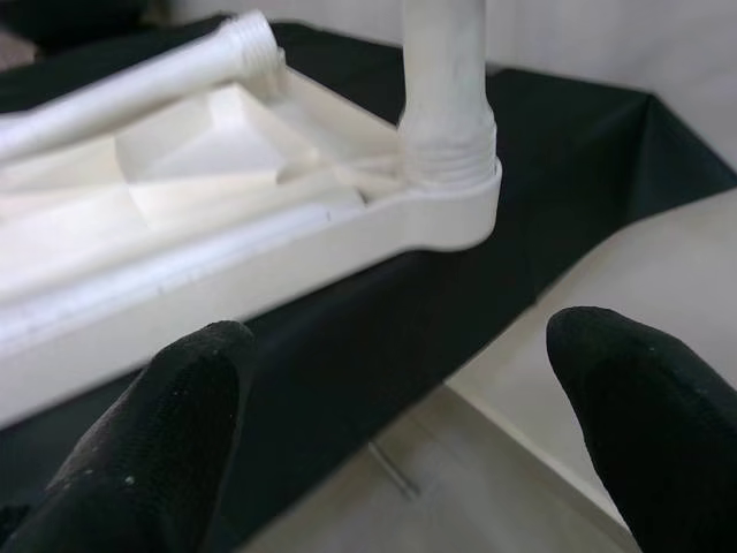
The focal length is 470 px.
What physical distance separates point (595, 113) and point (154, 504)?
40.9 centimetres

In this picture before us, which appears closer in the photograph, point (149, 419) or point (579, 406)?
point (149, 419)

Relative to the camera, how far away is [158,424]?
0.06 metres

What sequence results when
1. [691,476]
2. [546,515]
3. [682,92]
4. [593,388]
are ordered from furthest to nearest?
[546,515]
[682,92]
[593,388]
[691,476]

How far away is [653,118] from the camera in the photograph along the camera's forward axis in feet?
1.26

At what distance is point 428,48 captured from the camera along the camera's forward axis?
0.20 meters

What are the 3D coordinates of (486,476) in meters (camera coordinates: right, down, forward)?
(0.208, 0.359, 0.840)

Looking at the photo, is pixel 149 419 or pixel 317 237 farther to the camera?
pixel 317 237

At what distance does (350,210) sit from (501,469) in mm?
756

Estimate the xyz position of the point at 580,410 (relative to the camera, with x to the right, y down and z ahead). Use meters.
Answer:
(0.040, 0.025, 0.088)

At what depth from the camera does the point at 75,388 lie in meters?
0.21

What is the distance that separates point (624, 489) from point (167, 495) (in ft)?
0.23

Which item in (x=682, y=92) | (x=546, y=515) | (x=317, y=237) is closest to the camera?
(x=317, y=237)

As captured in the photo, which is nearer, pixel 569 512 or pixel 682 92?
pixel 682 92

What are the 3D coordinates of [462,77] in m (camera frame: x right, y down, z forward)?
(0.039, -0.086, 0.201)

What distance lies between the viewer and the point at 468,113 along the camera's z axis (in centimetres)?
21.1

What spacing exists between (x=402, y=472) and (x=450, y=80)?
79.1 centimetres

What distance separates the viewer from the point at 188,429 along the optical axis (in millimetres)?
68

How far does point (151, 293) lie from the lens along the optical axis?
206mm

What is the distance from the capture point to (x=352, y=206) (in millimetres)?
242

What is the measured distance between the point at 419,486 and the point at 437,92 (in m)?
0.78

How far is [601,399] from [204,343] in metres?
0.07

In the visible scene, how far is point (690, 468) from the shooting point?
62 mm
